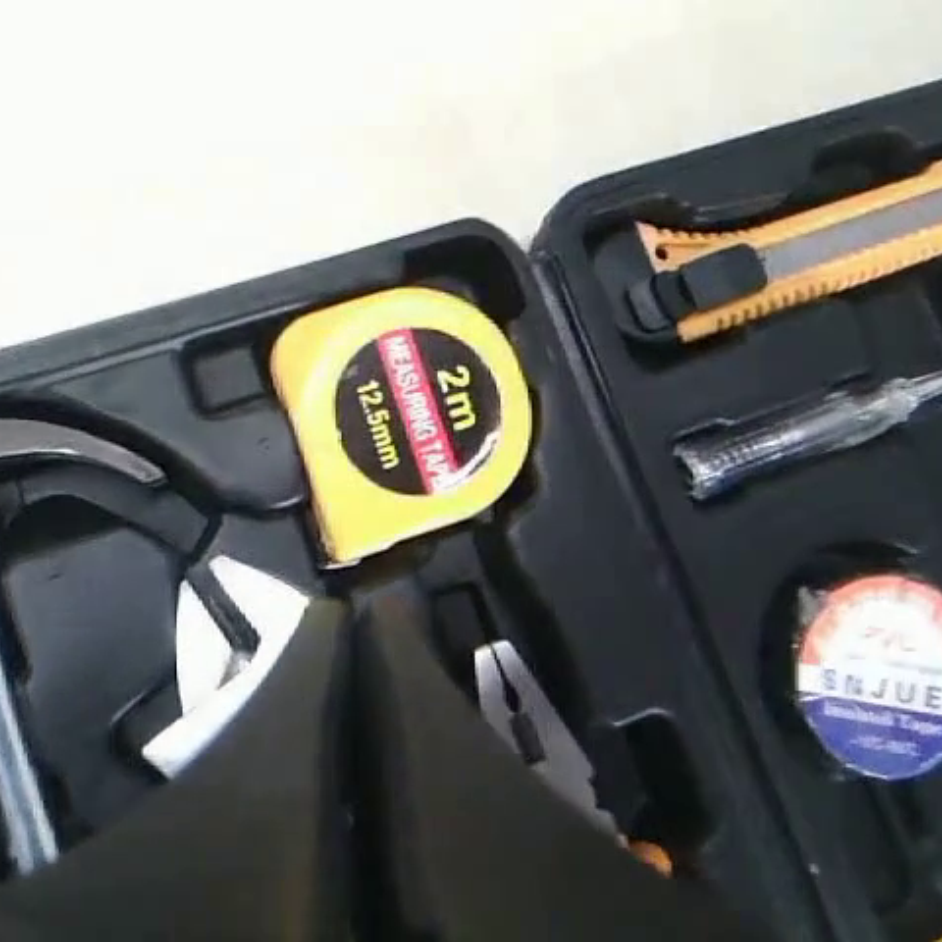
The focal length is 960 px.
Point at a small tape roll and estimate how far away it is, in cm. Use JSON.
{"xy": [880, 678], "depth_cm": 24.5}
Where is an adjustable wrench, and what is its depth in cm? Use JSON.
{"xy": [199, 666], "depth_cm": 22.0}
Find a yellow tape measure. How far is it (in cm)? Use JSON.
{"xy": [401, 413], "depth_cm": 23.2}
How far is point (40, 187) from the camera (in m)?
0.251
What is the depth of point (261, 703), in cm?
8.9
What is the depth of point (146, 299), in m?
0.250
